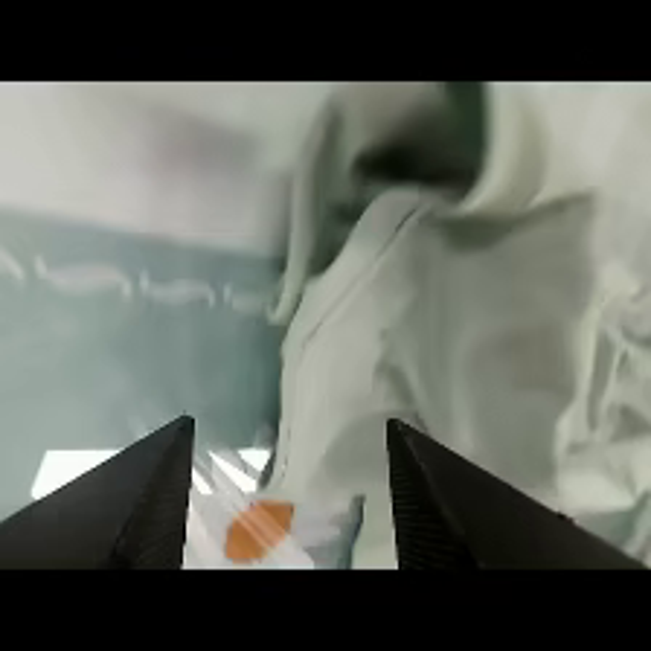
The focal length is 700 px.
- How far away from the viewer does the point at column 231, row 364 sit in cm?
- approx. 27.2 cm
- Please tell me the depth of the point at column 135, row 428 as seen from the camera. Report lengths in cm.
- approx. 25.4 cm
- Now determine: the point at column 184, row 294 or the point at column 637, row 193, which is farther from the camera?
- the point at column 637, row 193
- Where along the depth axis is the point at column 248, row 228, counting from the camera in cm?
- approx. 25.3 cm
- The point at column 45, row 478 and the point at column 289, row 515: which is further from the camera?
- the point at column 289, row 515
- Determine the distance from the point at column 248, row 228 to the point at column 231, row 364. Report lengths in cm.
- approx. 5.4 cm
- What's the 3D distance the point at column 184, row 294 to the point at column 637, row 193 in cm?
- approx. 30.2 cm
